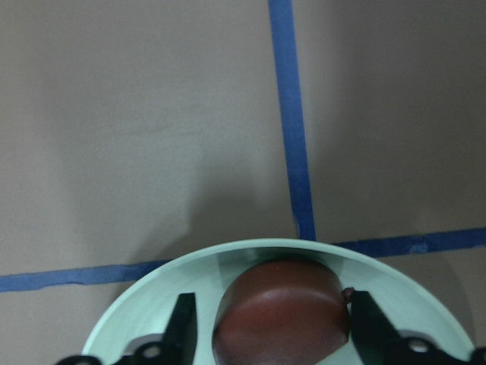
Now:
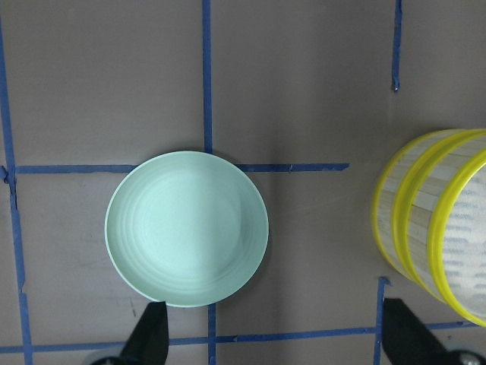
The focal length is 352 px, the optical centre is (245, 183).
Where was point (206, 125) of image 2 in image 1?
[291, 149]
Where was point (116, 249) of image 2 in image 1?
out of view
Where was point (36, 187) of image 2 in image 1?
out of view
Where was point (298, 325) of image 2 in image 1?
out of view
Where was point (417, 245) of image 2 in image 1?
out of view
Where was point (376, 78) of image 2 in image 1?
out of view
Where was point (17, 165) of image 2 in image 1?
out of view
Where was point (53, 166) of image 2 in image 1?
out of view
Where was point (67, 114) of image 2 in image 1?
out of view
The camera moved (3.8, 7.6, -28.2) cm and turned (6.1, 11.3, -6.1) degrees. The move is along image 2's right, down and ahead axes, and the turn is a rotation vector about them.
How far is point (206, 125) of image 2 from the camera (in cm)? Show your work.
Match in image 1: (291, 149)
Lens distortion: small
Corrected for the turn = (291, 149) rotated by (-6.1, -11.3, 6.1) degrees = (223, 188)
Parallax in y = 188 − 125 = 63 px
Pixels from centre = 188 − 183 = 5 px
Depth = (focal length × move down − pixels from centre × move ahead) ÷ parallax = (352 × 7.6 − 5 × (-28.2)) ÷ 63 = (2675.2 − (-141)) ÷ 63 = 2816.2 ÷ 63 = 44.7 cm
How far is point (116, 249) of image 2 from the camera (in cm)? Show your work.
Match in image 1: out of view, so can't triangulate
Depth ≈ 43.5 cm
